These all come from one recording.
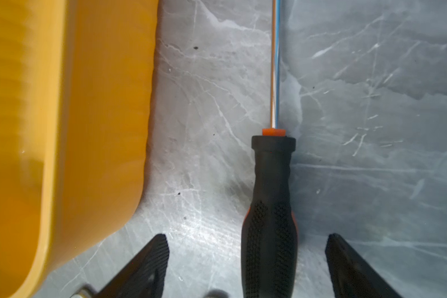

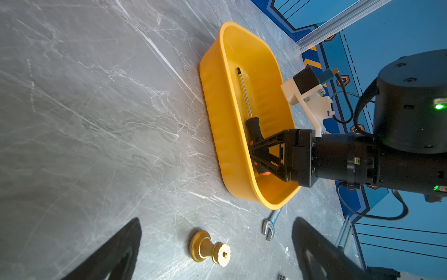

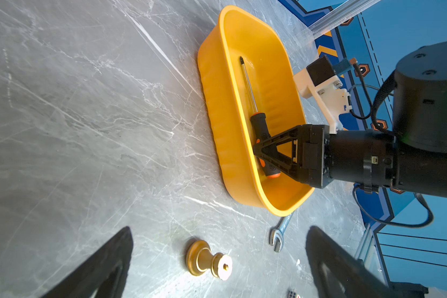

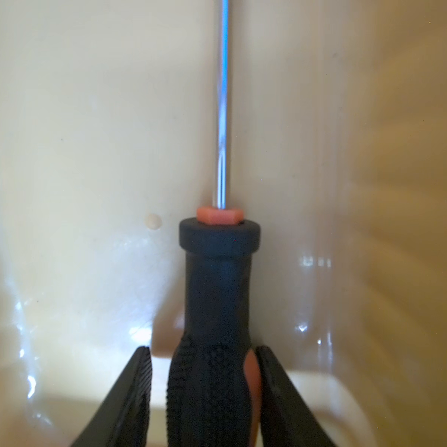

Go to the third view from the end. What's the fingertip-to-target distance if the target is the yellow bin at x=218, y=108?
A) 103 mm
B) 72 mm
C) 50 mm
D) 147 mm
D)
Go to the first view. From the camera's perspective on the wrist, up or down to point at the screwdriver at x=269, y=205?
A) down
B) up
B)
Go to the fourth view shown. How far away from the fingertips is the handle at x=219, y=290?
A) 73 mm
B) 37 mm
B)
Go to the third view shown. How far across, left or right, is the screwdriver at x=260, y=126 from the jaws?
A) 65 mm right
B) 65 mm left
A)
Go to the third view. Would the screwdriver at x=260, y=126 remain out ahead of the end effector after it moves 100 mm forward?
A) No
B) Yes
B)
